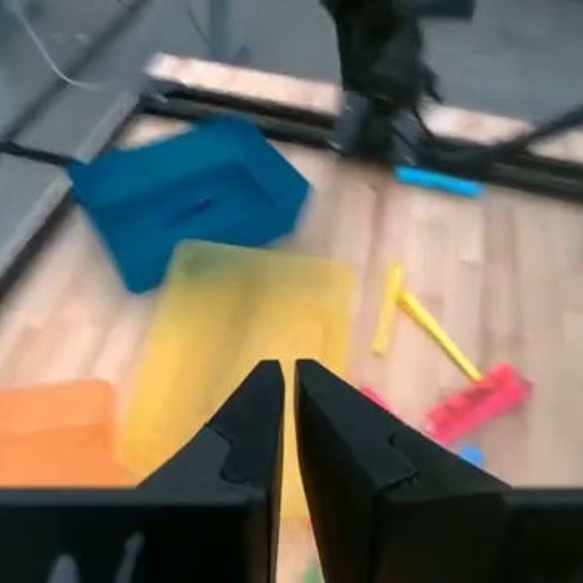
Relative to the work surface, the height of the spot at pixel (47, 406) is 0.03 m.
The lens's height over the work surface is 0.48 m.
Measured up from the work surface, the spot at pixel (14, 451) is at 0.00 m.
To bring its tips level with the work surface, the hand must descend 0.39 m.
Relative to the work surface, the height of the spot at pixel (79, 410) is 0.02 m.
